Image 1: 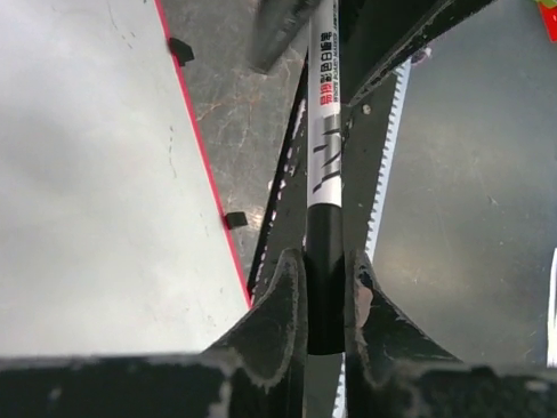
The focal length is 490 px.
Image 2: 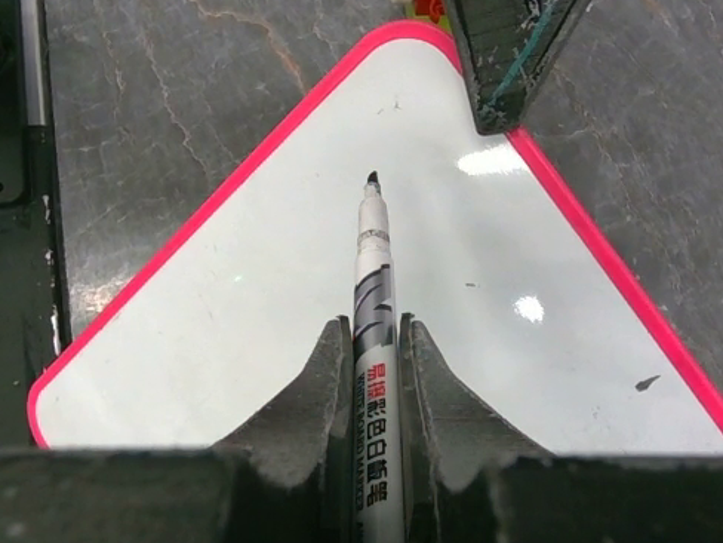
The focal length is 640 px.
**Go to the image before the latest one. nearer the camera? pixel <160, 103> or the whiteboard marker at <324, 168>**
whiteboard marker at <324, 168>

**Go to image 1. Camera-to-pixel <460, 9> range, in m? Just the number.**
0.143

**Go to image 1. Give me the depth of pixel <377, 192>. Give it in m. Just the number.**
0.546

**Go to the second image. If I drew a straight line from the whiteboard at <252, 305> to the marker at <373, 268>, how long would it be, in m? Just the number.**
0.114

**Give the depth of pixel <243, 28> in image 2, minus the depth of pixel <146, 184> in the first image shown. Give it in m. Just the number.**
0.084

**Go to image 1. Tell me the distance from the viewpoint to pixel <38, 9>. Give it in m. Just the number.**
0.300

